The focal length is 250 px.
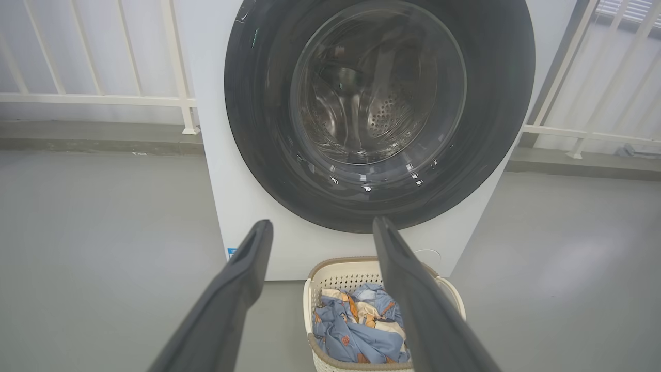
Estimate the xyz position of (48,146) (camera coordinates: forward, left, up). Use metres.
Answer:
(0.991, 1.152, 0.130)

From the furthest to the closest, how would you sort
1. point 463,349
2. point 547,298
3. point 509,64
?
point 547,298, point 509,64, point 463,349

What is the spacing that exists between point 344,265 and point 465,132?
1.138ft

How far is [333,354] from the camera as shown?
0.456 m

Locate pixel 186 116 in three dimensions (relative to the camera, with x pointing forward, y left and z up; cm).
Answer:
(109.4, 61.4, 26.6)

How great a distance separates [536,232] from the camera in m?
0.856

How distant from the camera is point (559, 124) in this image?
131.0 centimetres

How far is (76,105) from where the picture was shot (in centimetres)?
106.8

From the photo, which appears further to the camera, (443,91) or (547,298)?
(547,298)

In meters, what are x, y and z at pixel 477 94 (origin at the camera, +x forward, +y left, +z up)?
(0.389, -0.225, 0.128)

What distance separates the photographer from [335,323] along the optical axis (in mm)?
484

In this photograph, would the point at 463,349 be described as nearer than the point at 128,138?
Yes

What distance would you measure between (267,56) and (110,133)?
3.783ft

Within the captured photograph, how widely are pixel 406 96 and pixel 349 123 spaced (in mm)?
107

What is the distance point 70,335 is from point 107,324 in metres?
0.065

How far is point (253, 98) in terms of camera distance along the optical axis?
14.20 inches

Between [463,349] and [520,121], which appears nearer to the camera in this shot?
[463,349]

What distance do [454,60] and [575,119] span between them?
143.3cm

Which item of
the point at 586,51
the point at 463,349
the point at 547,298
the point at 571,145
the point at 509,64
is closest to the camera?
the point at 463,349

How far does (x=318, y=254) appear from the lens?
56.6 centimetres

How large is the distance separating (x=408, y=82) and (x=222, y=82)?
290 mm

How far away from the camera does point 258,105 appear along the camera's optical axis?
1.212ft

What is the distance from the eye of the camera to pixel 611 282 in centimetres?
67.8
